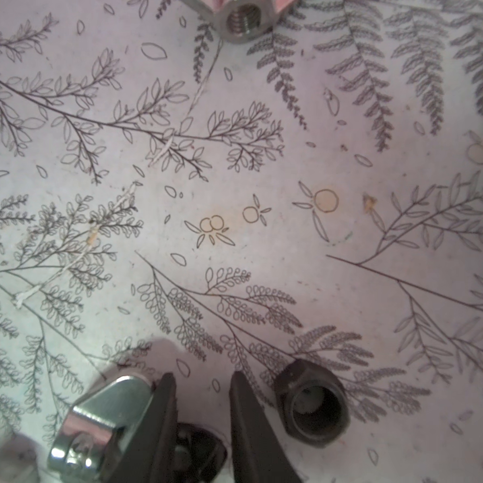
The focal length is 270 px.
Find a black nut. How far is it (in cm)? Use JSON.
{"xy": [302, 416], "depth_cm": 9.2}
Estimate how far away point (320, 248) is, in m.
0.10
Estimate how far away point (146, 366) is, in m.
0.10
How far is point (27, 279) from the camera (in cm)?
10.3
